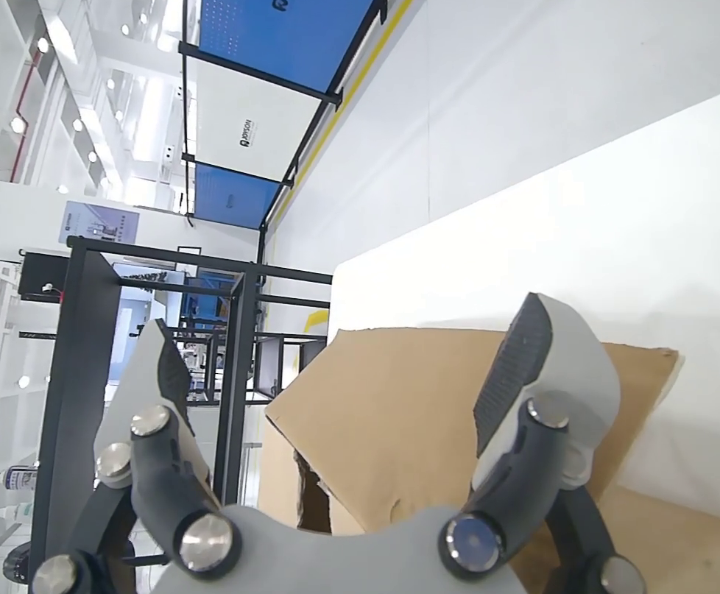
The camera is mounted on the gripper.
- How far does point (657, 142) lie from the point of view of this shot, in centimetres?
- Around 20.0 centimetres.
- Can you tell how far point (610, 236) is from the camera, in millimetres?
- Somewhere near 227 millimetres.
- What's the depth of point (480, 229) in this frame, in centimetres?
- Approximately 34.6 centimetres.
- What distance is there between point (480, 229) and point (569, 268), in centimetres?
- approx 10.7 centimetres
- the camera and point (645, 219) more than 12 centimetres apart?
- Yes
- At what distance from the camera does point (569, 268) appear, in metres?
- The camera is 0.255 metres from point (569, 268).
